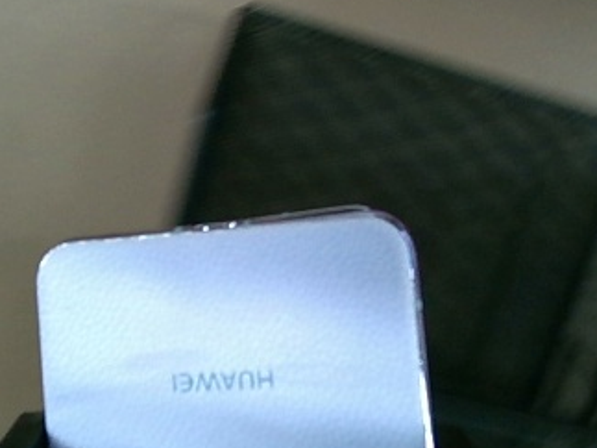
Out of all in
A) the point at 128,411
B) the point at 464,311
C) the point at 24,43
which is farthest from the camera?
the point at 464,311

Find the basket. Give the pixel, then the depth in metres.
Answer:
[442, 169], 0.425 metres

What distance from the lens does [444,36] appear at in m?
0.408

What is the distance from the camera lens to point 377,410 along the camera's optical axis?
0.146 m

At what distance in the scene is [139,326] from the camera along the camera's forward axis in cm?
15.0

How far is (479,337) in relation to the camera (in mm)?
448

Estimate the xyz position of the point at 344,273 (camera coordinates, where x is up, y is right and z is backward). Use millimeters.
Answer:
(-10, 10, -150)

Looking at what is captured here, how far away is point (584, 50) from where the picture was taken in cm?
41.6

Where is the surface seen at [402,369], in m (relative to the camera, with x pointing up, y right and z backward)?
(-0.029, 0.021, -0.146)

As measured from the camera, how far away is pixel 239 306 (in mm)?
149

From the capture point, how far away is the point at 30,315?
433mm

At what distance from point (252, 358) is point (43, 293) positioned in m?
0.047

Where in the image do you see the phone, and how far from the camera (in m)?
[233,382], 0.147 m

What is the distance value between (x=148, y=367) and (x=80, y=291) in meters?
0.022

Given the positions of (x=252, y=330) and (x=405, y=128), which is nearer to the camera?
(x=252, y=330)

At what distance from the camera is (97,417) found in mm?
147

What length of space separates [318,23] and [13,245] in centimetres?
22.1

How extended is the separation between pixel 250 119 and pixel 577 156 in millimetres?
197
